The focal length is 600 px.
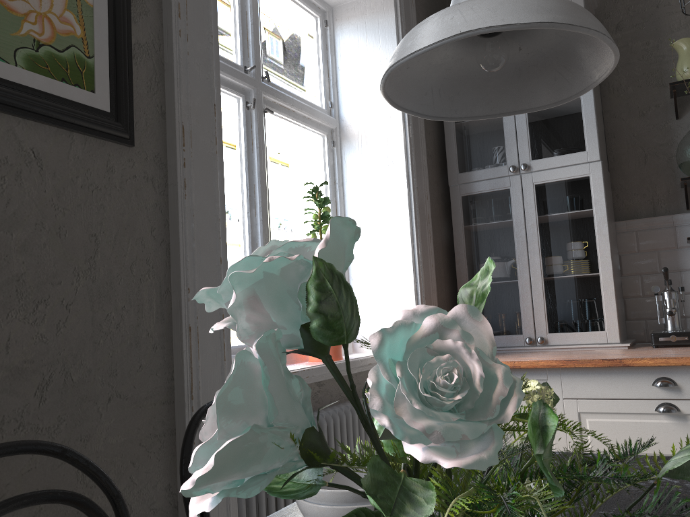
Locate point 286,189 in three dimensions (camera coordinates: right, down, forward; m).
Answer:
(-1.26, -1.04, 8.95)

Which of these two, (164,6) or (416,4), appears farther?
(416,4)

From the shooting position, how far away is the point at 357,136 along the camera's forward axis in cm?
311

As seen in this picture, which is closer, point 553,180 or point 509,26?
point 509,26

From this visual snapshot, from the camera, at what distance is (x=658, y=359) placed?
2341 millimetres

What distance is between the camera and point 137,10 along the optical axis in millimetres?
1538

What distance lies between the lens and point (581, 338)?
295cm

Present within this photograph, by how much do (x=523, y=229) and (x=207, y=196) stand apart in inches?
75.9

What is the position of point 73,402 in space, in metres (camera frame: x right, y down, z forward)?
(-0.63, 0.31, 1.27)

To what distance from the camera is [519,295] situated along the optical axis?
3124 millimetres

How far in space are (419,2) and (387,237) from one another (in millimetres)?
1421

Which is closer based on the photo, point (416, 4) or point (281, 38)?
point (416, 4)

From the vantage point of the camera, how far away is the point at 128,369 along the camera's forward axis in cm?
140

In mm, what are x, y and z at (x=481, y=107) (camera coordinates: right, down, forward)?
(214, -293, 1156)

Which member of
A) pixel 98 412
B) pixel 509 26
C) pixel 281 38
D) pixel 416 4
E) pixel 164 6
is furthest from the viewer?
pixel 281 38

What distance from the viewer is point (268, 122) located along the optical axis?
8709 mm

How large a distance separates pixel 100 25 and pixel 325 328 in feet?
4.59

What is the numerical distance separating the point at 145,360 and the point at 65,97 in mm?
628

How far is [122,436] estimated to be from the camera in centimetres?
137

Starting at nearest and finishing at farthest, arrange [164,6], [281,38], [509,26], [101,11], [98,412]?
[509,26] → [98,412] → [101,11] → [164,6] → [281,38]

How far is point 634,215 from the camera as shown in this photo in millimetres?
3248

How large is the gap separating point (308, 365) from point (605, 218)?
5.34 feet

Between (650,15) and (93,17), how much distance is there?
2.97 m
